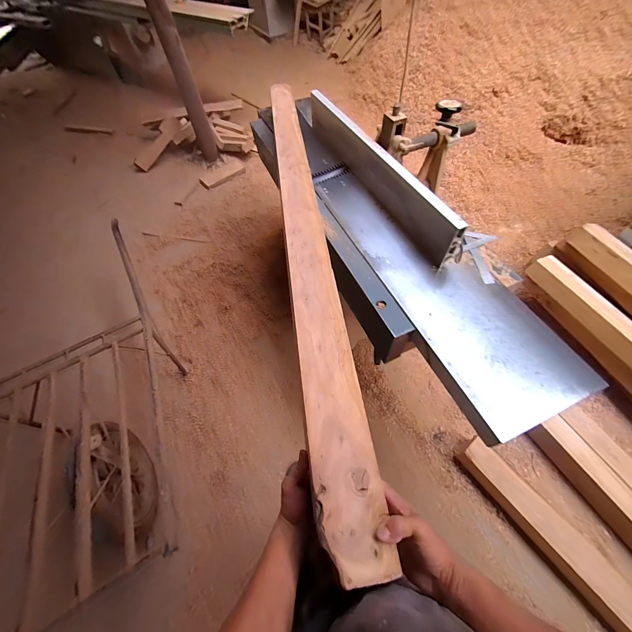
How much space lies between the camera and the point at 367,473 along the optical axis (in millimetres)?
424

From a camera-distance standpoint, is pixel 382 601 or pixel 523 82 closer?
pixel 382 601

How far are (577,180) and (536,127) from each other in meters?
0.49

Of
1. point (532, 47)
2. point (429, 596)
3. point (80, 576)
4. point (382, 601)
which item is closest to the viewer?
point (382, 601)

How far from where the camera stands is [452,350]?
713 millimetres

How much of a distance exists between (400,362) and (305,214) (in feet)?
3.56

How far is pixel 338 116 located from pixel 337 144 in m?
0.13

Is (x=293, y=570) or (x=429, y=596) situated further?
(x=293, y=570)

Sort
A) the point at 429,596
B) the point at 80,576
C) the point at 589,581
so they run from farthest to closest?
the point at 589,581
the point at 80,576
the point at 429,596

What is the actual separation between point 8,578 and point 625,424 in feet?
7.53

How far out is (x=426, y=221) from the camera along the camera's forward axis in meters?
0.84

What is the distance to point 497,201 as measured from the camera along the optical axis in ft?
6.69

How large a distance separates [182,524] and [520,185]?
9.501ft

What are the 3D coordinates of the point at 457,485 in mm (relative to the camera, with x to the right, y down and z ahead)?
(629, 751, 1237)

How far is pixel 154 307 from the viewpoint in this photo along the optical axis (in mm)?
1813

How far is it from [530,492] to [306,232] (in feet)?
4.45

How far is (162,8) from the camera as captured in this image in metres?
1.76

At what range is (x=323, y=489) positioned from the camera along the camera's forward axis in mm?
411

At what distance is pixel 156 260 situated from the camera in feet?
7.01

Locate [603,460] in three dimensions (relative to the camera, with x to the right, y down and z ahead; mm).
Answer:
(1184, 596, 1146)

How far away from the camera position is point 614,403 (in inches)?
51.98

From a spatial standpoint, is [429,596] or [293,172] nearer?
[429,596]

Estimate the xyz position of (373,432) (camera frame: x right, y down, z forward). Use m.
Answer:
(0.287, 0.579, 1.385)
